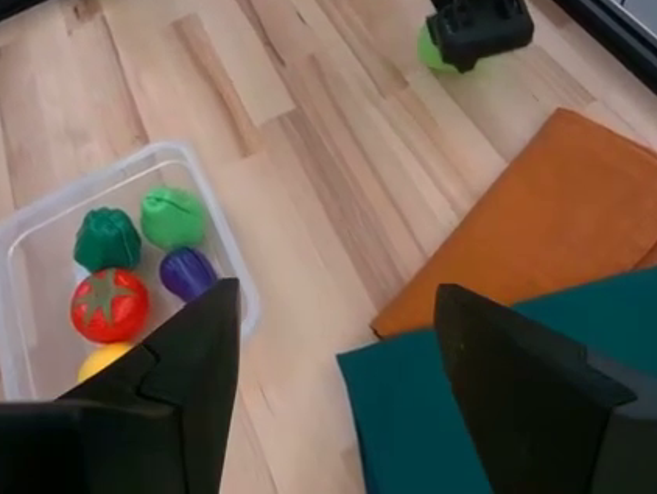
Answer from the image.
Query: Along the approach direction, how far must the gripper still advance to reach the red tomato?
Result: 0.216 m
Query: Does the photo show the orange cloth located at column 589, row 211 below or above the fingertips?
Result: above
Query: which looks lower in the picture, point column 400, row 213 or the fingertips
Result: the fingertips
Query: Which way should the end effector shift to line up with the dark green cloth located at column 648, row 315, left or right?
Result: right
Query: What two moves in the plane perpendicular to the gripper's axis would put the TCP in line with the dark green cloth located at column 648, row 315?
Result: right 0.213 m, then down 0.109 m
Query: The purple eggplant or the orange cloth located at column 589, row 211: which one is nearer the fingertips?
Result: the purple eggplant
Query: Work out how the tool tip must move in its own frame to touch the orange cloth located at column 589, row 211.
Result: right 0.204 m, then down 0.064 m, then forward 0.239 m
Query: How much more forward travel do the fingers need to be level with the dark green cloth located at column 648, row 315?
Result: 0.173 m
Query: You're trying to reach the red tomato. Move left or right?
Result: left
